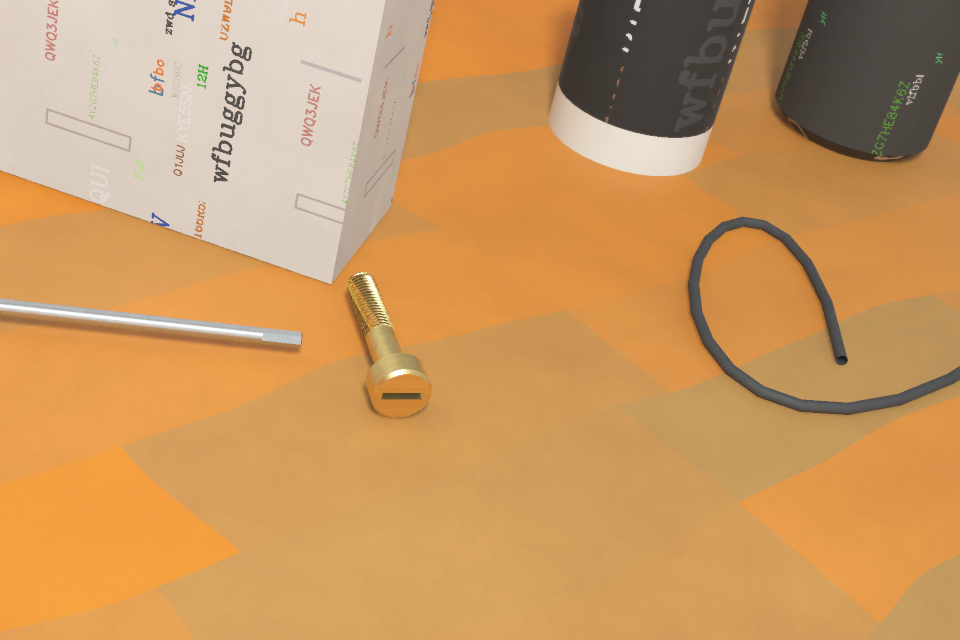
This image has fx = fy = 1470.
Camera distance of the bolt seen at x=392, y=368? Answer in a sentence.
The camera is separated from the bolt seen at x=392, y=368 by 0.357 meters.
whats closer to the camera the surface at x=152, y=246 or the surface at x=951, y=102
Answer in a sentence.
Of the two, the surface at x=152, y=246 and the surface at x=951, y=102, the one nearest the camera is the surface at x=152, y=246.
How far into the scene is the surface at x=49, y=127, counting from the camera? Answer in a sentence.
Measured from the camera, the surface at x=49, y=127 is 0.407 meters away.
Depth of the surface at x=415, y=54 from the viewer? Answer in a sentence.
The distance between the lens and the surface at x=415, y=54 is 0.413 meters.
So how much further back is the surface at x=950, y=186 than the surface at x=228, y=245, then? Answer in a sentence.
The difference in camera distance, the surface at x=950, y=186 minus the surface at x=228, y=245, is 0.147 meters.
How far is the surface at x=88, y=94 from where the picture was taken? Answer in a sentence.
The z-distance from the camera to the surface at x=88, y=94 is 0.398 meters.
